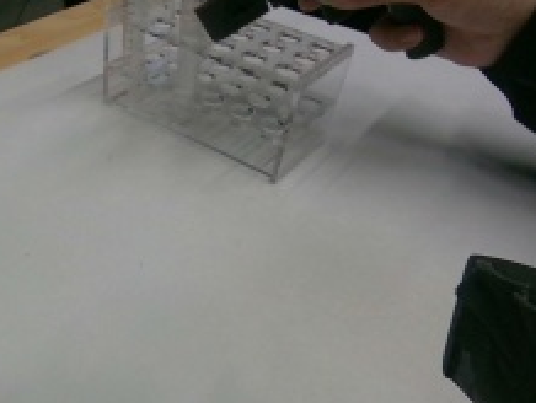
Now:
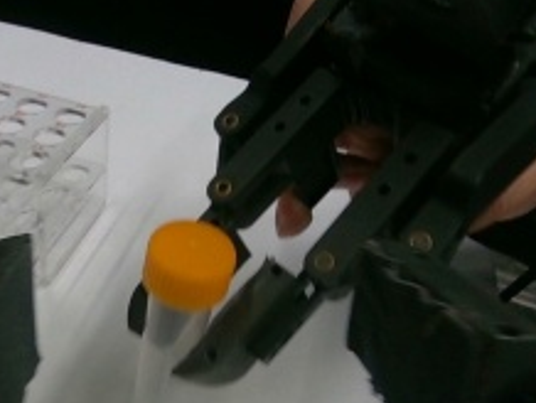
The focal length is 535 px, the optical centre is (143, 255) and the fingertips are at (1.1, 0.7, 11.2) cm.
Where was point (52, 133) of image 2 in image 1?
[306, 59]
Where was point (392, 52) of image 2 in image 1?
out of view
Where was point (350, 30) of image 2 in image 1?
out of view
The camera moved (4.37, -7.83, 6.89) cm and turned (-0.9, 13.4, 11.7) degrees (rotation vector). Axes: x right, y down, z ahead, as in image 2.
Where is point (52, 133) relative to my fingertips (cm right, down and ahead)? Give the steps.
In image 1: (306, 59)
Lens distortion: small
Without the rotation = (306, 59) rotated by (0.9, -13.4, -11.7) degrees = (135, 40)
Disparity in y = 40 - 133 = -93 px
Pixels from centre = 40 - 255 = -215 px
Depth = (focal length * move down - pixels from centre * move ahead) / disparity = (535 * (-7.83) - (-215) * 6.89) / (-93) = (-4189.05 - (-1481.35)) / (-93) = -2707.7 / (-93) = 29.1 cm
Right of the camera = (x - centre x) * depth / focal length = (52 - 143) * 29.1 / 535 = -4.9 cm
Down from the camera = (y - centre y) * depth / focal length = (133 - 255) * 29.1 / 535 = -6.6 cm
Offset = (right, down, depth) - fingertips = (-4.9, -6.6, 29.1) - (1.1, 0.7, 11.2) = (-6.0, -7.3, 17.9) cm
Would the fingertips close on that exact spot? no
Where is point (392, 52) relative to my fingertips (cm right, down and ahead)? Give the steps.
In image 1: out of view, so can't triangulate
Estimated depth ≈ 14.7 cm
Right of the camera = (x - centre x) * depth / focal length = (392 - 143) * 14.7 / 535 = 6.8 cm
Down from the camera = (y - centre y) * depth / focal length = (52 - 255) * 14.7 / 535 = -5.6 cm
Offset = (right, down, depth) - fingertips = (6.8, -5.6, 14.7) - (1.1, 0.7, 11.2) = (5.7, -6.3, 3.5) cm
Would the fingertips close on that exact spot? no
